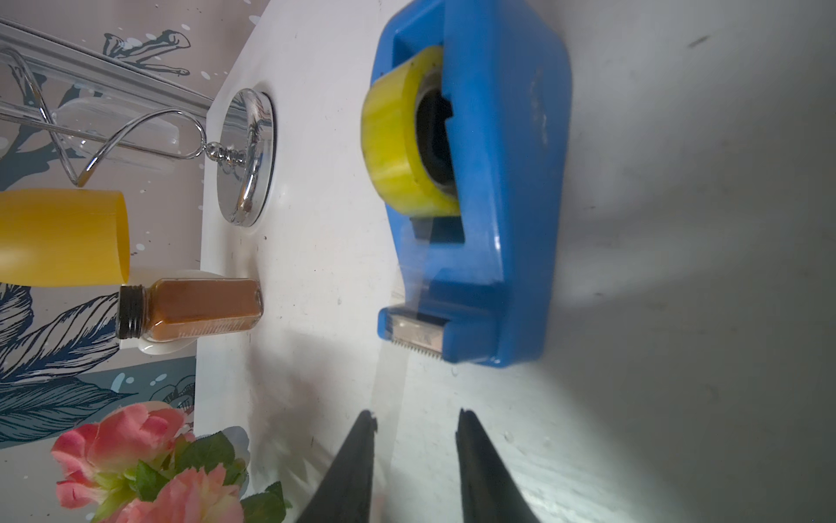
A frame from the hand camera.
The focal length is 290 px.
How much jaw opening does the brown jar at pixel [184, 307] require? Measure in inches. It measures about 2.0 inches.
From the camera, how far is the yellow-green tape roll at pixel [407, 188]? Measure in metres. It's about 0.084 metres away.
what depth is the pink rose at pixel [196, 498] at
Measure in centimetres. About 15.8 centimetres.
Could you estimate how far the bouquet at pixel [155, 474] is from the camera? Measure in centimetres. Estimated at 21.9 centimetres.
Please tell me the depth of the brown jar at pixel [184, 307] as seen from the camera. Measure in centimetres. I'd estimate 26.0 centimetres.
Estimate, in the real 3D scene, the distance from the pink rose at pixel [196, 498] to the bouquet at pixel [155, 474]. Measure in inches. Roughly 4.1 inches in a straight line.
